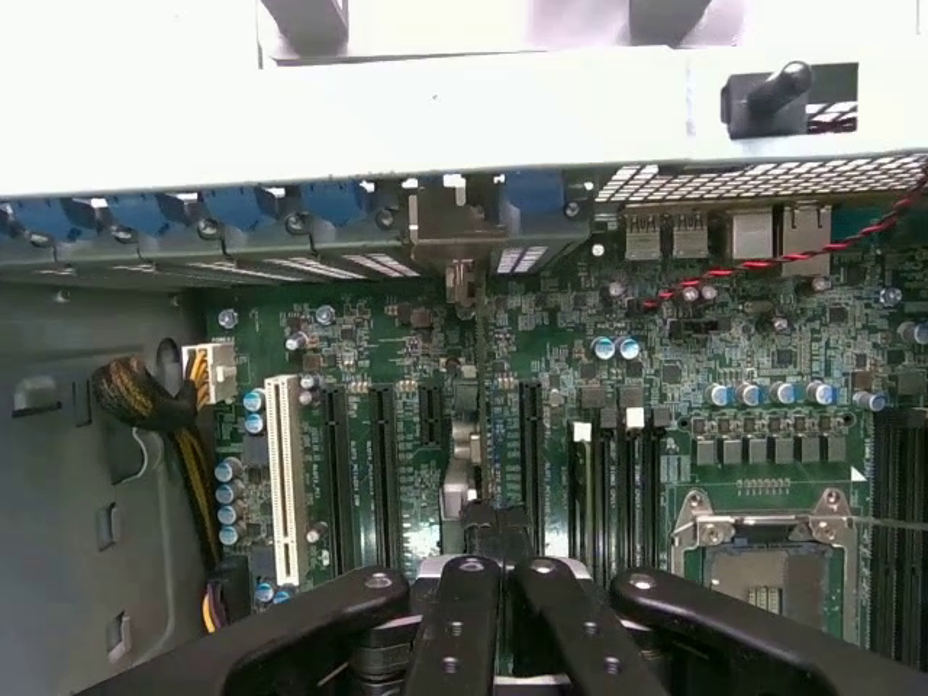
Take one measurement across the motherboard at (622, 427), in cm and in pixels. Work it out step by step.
Physical size ~ 28.6 cm
Opposite edges: (215, 423), (911, 430)
Size in pixels = sqrt((911 - 215)**2 + (430 - 423)**2) = 696 px
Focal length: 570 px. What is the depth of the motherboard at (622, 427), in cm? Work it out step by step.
Distance = focal length * physical size / size in pixels = 570 * 28.6 / 696 = 23.4 cm
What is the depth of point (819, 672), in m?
0.076
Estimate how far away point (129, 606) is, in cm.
19.7
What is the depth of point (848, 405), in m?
0.230
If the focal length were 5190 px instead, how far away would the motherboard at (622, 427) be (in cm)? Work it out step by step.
Distance = focal length * physical size / size in pixels = 5190 * 28.6 / 696 = 213.3 cm
